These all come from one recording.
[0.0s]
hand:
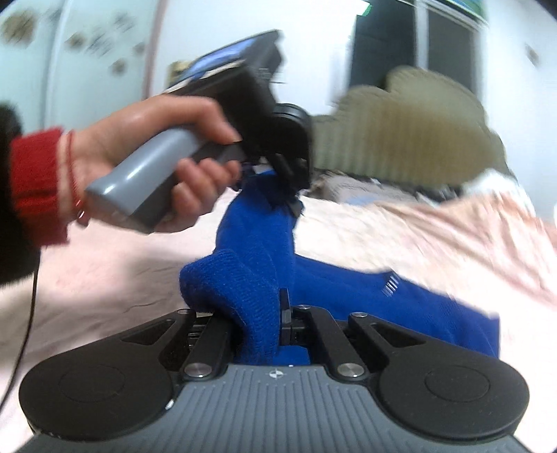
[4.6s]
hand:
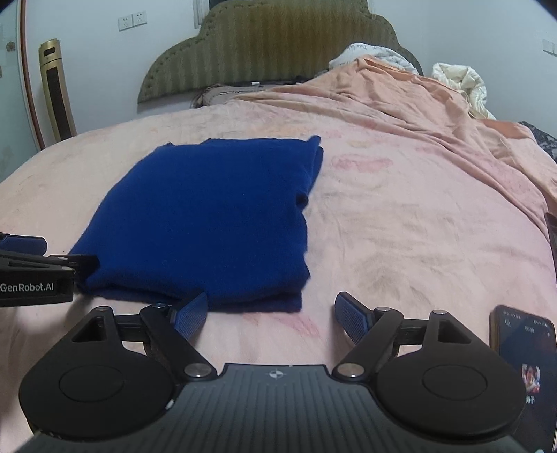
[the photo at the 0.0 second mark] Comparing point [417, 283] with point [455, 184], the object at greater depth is point [455, 184].
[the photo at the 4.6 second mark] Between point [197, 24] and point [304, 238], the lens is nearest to point [304, 238].
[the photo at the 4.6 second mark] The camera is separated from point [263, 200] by 0.21 metres.
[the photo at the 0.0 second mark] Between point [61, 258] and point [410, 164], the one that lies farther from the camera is point [410, 164].
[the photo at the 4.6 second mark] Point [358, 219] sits 0.23 metres from the camera.
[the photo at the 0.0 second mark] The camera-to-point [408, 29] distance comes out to 1.22 metres.
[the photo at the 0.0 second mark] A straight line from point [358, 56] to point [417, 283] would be 1.54 metres long.
